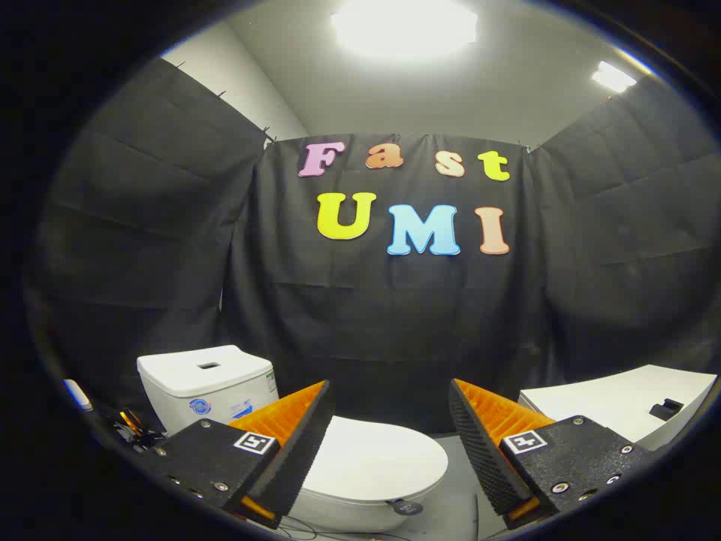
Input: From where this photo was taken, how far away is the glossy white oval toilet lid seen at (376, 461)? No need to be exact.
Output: 37 cm
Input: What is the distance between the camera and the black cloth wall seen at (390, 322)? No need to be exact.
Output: 113 cm
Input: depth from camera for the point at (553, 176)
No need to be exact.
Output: 101 cm
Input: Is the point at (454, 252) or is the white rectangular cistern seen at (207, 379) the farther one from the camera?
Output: The point at (454, 252)
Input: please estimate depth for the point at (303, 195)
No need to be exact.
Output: 130 cm
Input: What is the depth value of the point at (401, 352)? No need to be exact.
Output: 110 cm
